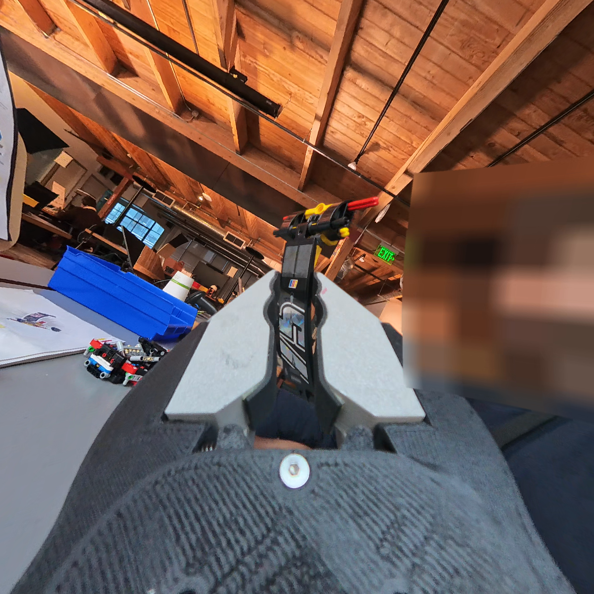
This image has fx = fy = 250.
1. From this vantage point, how far off is the point at <509, 113> in feet? A rough figure will do. Just the number.
7
2. For this image, determine the depth of the point at <309, 75>. (Unit: feet) A rough figure will do. Just the number.
9
3. I want to know how far the point at <157, 40> is from the camera. (Unit: feet) A rough figure will do. Just the number.
9
4. Find how much deeper the point at <353, 44> is than the point at <373, 560> in this image. (Unit: feet) A rough figure will do. Just the number.
7
5. The point at <398, 206> or the point at <304, 421>, which one's closer?
point at <304, 421>
6. Between the point at <309, 75> and the point at <373, 560>, how far is it in feet? A rough figure will do. Just the number.
12
7. How far does the point at <353, 44> sit from the point at <509, 113> in feet? A rough figure will do. Just the number.
5
